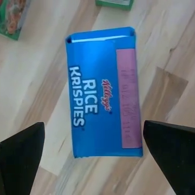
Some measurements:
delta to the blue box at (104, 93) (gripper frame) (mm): 4 right, 26 up, 7 back
